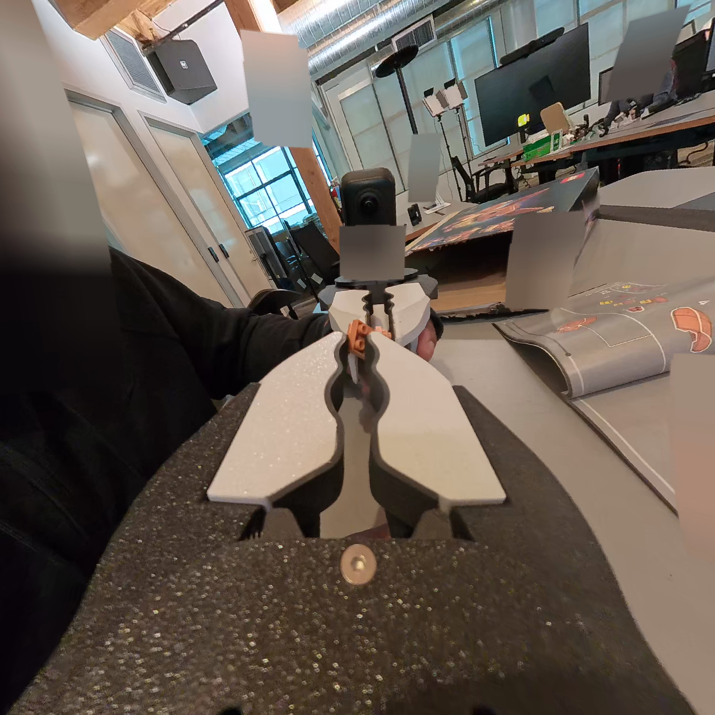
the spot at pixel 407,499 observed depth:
0.07 m
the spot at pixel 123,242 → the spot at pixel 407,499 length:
2.92 m
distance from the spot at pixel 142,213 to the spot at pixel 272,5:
2.92 m
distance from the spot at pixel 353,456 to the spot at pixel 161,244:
3.05 m
